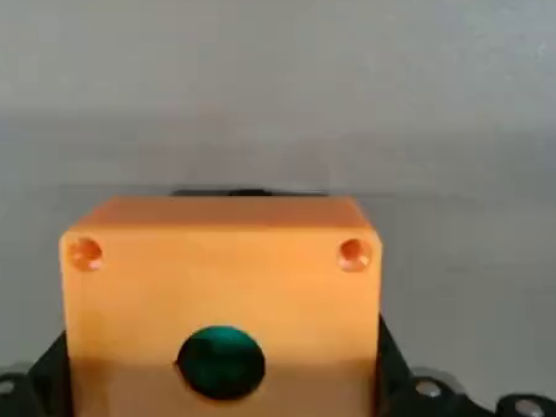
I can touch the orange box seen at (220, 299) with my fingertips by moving 0 millimetres to the left, 24 millimetres up and 38 millimetres back.
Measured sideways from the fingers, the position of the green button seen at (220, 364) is 1 millimetre to the left.
